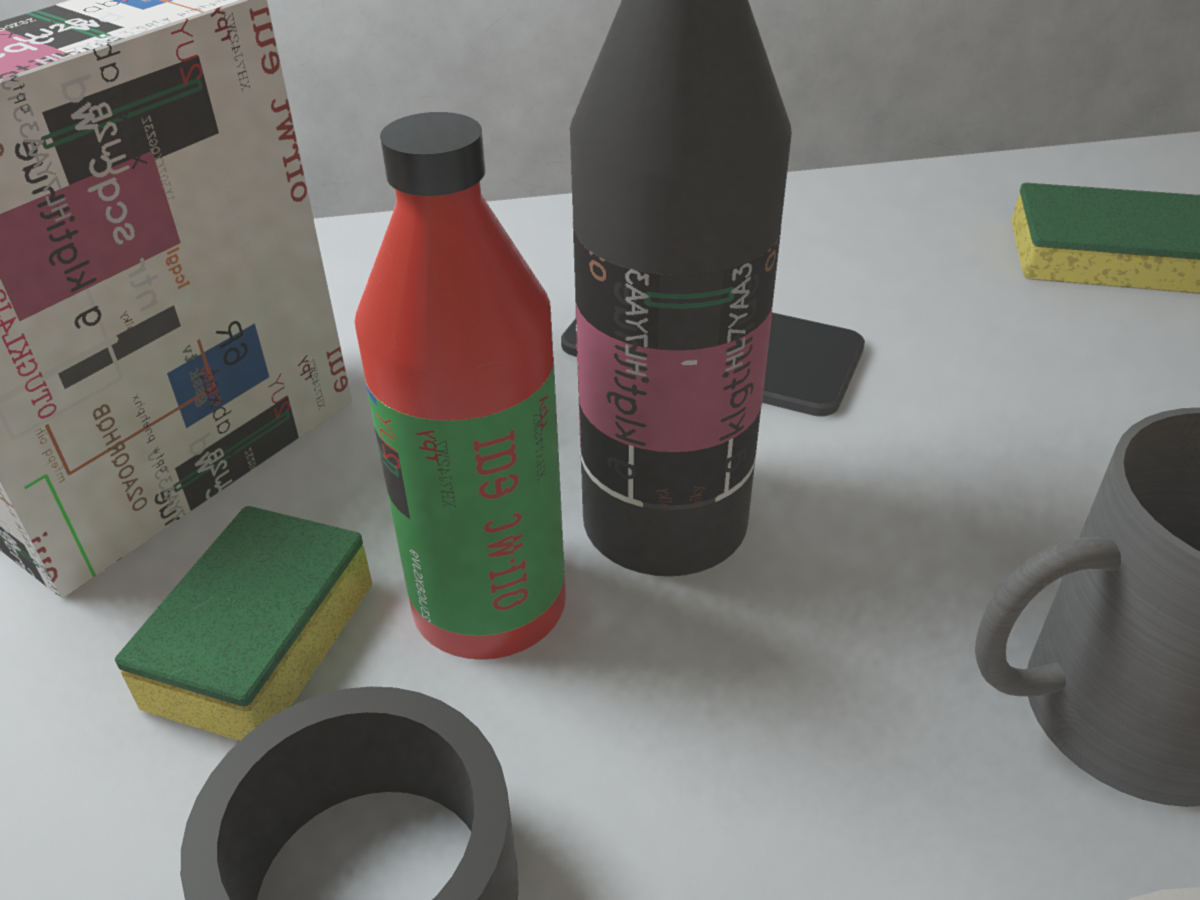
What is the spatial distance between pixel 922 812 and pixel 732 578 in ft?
0.406

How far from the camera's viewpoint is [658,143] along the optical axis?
32.7 cm

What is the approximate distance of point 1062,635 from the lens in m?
0.368

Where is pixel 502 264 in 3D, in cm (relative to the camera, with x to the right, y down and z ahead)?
(-3.1, -5.8, 32.5)

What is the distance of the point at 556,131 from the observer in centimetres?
99.3

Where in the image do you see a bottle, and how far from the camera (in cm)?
[463, 400], 33.2 cm

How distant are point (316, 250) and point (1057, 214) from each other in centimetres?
43.8

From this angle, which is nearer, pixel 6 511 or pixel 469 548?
pixel 469 548

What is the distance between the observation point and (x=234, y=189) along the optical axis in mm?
435

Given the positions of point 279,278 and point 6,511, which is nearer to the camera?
point 6,511

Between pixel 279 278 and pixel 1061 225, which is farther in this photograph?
pixel 1061 225

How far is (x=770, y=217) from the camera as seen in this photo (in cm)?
35.5

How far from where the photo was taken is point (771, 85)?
1.108 ft

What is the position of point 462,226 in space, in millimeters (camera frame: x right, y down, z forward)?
(-42, -68, 314)

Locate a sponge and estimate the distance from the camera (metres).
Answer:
(247,623), 0.392 metres

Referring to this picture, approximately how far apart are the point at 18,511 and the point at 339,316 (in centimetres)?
23.6

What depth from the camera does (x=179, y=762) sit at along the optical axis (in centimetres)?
38.3

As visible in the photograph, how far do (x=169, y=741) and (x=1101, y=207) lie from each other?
59.0cm

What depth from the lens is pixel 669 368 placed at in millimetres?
378
